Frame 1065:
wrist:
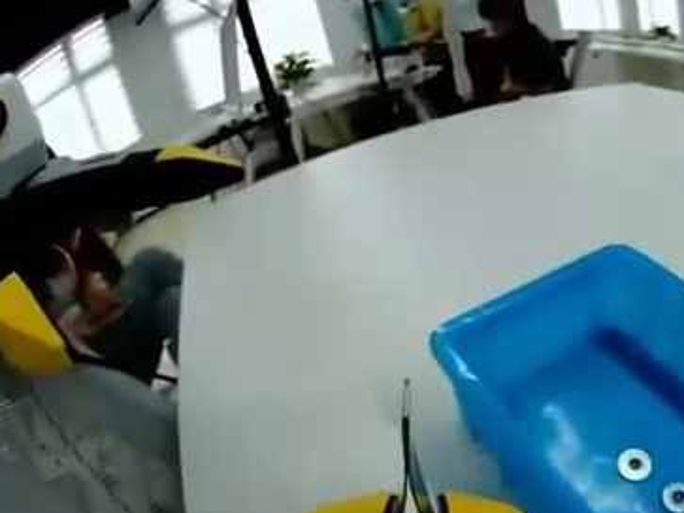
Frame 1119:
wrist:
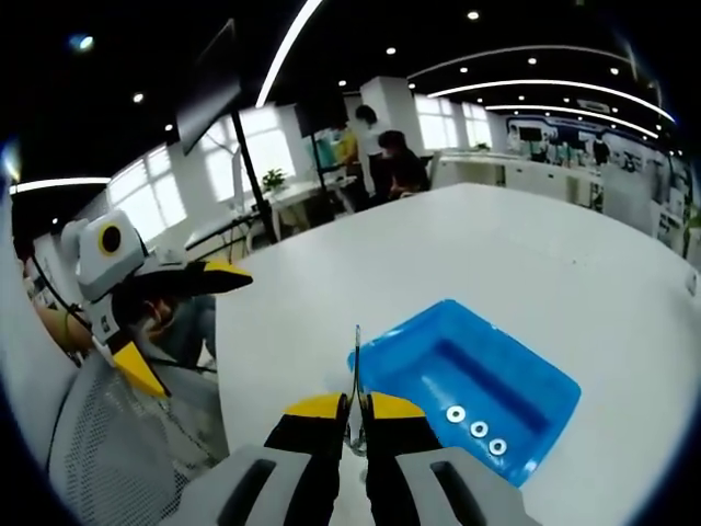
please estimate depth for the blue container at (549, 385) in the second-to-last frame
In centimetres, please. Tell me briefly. 17.3cm.
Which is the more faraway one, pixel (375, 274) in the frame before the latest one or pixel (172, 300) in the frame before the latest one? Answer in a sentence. I'd go with pixel (172, 300) in the frame before the latest one.
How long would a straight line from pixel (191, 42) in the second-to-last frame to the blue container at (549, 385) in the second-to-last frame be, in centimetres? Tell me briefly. approx 435.5cm
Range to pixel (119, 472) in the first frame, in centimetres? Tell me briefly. Approximately 19.4cm.
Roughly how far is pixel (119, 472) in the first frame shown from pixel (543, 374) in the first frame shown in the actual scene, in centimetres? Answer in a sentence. The distance is about 25.9cm.
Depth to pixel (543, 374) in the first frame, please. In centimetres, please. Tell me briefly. About 17.9cm from the camera.
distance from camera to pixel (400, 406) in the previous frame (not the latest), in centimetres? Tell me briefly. Roughly 19.9cm.
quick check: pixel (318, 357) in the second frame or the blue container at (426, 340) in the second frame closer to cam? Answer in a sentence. The blue container at (426, 340) in the second frame is nearer.
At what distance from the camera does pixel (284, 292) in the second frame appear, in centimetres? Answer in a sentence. Pixel (284, 292) in the second frame sits about 42.1cm away.
